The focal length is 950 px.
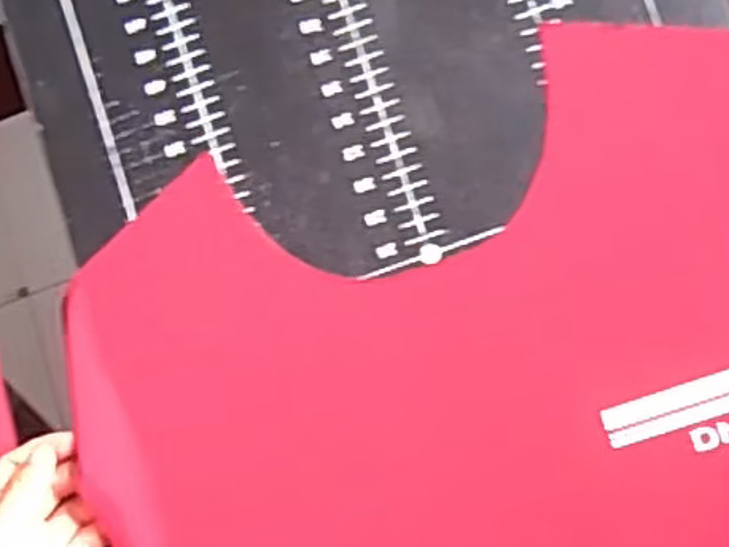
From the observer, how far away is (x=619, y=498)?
1.666ft

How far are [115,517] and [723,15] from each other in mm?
436

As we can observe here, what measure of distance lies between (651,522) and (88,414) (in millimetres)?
317

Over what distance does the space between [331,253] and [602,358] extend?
0.533 feet

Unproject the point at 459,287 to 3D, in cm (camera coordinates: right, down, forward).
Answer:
(5.4, 0.8, 53.5)

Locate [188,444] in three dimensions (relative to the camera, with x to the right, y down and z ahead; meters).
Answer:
(-0.100, 0.098, 0.546)

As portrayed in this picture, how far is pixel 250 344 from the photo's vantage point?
0.550 meters

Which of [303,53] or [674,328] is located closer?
[674,328]

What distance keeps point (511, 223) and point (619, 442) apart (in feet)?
0.437

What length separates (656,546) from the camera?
1.645 feet

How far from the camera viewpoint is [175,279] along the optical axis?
55.5 cm

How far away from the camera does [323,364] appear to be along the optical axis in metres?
0.545

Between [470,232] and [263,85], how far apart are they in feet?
0.496

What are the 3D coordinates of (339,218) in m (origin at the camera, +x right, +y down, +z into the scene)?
(-0.013, -0.031, 0.549)

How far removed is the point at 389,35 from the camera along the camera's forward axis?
0.552 metres

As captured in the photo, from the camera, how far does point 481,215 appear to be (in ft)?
1.756

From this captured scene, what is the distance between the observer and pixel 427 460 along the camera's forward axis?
21.23 inches

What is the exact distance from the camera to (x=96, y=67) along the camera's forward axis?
0.588 metres

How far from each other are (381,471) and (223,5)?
0.291 m
